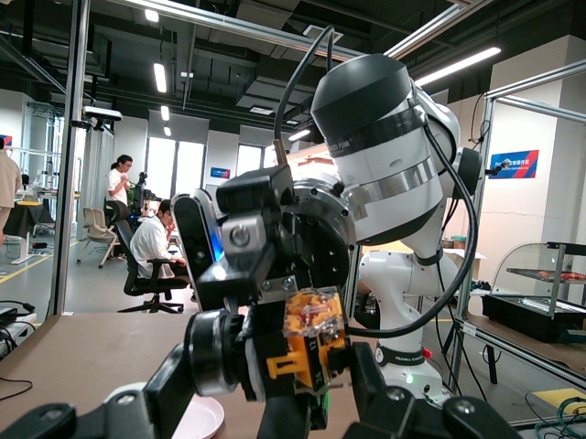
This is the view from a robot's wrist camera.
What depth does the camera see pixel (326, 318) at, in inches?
5.6in.
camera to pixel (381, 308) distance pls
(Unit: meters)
Close to 0.957m.
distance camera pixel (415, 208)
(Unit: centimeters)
Depth: 33.2cm.
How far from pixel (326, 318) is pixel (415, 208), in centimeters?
~22.2cm
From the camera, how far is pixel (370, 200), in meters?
0.333m, roughly.
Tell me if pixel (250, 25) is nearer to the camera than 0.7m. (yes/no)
no
